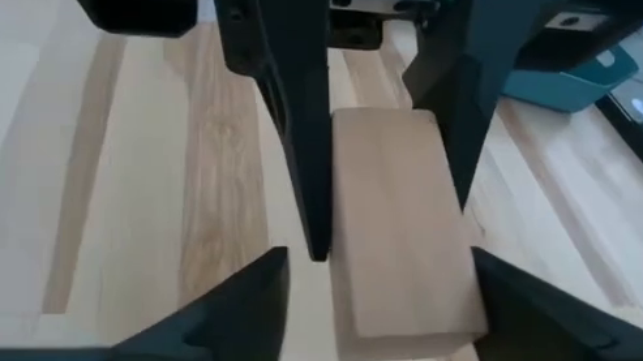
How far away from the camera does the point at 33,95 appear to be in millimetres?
238

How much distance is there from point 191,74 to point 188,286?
0.163 meters

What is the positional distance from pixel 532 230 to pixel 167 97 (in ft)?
0.947

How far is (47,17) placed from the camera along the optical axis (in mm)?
283

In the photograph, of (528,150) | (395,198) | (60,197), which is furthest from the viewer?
(528,150)

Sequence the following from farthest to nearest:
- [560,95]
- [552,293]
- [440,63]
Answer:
[560,95], [440,63], [552,293]

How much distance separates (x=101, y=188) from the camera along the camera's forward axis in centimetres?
21.6

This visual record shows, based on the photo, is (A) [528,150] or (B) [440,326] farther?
(A) [528,150]

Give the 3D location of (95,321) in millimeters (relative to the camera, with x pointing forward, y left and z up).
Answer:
(173, 92, -58)

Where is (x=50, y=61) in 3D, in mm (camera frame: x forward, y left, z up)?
(259, 163, 71)

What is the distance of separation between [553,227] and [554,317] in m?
0.319

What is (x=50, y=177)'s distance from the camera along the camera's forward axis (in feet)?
0.687

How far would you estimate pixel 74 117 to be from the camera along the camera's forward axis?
0.783 ft

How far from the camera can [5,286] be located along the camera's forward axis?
0.170 m

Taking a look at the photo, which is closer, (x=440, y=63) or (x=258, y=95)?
(x=440, y=63)

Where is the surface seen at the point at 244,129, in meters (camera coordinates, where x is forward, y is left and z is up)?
(0.284, 0.051, 0.034)

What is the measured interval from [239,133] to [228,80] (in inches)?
2.15

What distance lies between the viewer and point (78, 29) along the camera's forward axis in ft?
0.943

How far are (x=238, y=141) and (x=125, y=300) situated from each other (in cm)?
12.3

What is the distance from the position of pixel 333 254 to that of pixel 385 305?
0.023 m

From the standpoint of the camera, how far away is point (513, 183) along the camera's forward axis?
36.6cm

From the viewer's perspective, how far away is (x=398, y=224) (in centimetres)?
9.2

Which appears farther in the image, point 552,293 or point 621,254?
point 621,254
